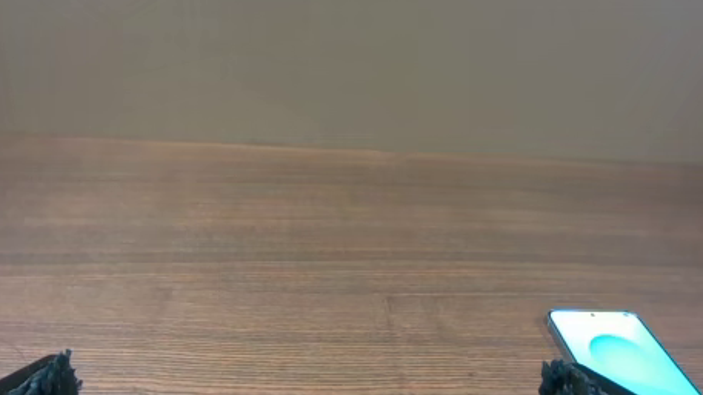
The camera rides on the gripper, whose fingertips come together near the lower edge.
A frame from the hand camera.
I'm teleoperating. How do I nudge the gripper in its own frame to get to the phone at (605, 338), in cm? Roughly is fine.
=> right 20; down 17; forward 20
